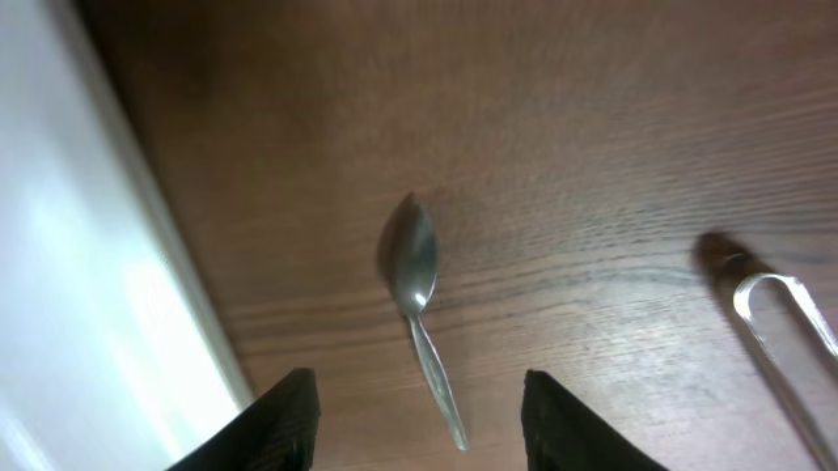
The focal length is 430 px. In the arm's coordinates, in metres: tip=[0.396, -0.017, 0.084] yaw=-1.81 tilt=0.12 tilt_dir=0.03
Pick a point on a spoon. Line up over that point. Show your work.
Spoon: pixel (409, 263)
Spot straight below the gripper: (423, 247)
Error right in the image ≈ -0.006 m
Error up in the image ≈ -0.008 m
Image right, in the arm's axes = (cos(yaw), sin(yaw)) = (cos(-1.81), sin(-1.81)) = (-0.237, -0.972)
Image up, in the arm's axes = (-sin(yaw), cos(yaw)) = (0.972, -0.237)
Move = error right · image right + error up · image up = -0.006 · (-0.237, -0.972) + (-0.008) · (0.972, -0.237) = (-0.006, 0.008) m
Goal = tip + move = (0.396, -0.017) + (-0.006, 0.008) = (0.390, -0.009) m
Distance to move = √((-0.006)² + 0.008²) = 0.010 m
Lined up already (within 0.02 m)? 0.010 < 0.02, so yes
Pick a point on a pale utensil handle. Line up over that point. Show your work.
Pale utensil handle: pixel (428, 359)
Spot straight below the gripper: (423, 247)
Error right in the image ≈ 0.004 m
Error up in the image ≈ -0.057 m
Image right, in the arm's axes = (cos(yaw), sin(yaw)) = (cos(-1.81), sin(-1.81)) = (-0.237, -0.972)
Image up, in the arm's axes = (-sin(yaw), cos(yaw)) = (0.972, -0.237)
Move = error right · image right + error up · image up = 0.004 · (-0.237, -0.972) + (-0.057) · (0.972, -0.237) = (-0.056, 0.010) m
Goal = tip + move = (0.396, -0.017) + (-0.056, 0.010) = (0.340, -0.007) m
Distance to move = √((-0.056)² + 0.010²) = 0.057 m
Lined up already (within 0.02 m)? 0.057 ≥ 0.02, so no
